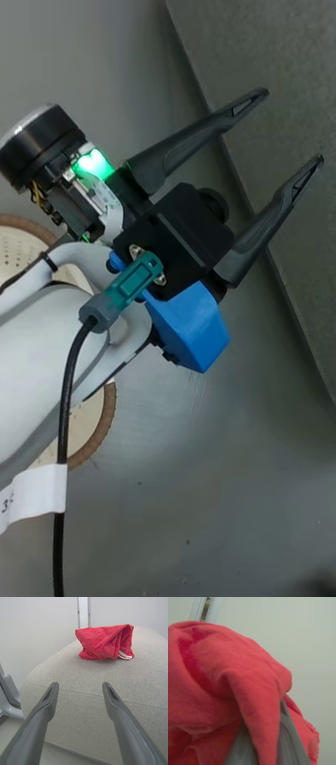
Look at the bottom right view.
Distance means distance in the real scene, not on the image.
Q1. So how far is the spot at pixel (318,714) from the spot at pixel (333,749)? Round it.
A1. 34 cm.

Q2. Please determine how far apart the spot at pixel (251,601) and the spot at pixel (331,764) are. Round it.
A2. 107 cm.

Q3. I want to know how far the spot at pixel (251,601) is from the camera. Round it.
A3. 58 cm.

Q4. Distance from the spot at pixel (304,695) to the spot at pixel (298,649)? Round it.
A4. 23 cm.

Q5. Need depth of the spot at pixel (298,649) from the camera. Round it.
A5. 71 cm.

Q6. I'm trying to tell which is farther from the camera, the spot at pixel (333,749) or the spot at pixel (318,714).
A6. The spot at pixel (333,749).

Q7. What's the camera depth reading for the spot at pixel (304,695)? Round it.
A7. 78 cm.

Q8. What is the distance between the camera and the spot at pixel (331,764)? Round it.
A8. 101 cm.

